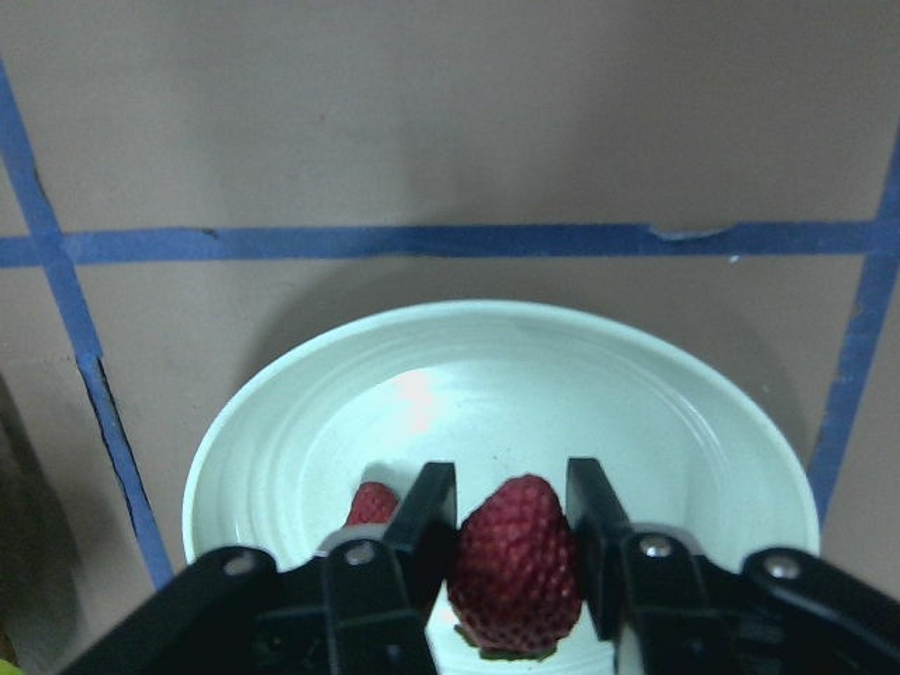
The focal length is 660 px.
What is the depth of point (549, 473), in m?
0.210
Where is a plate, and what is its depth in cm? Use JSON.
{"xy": [498, 387], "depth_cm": 19.4}
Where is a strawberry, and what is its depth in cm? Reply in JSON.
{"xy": [513, 582], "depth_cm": 12.0}
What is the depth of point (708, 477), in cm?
20.3
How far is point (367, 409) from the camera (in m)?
0.199
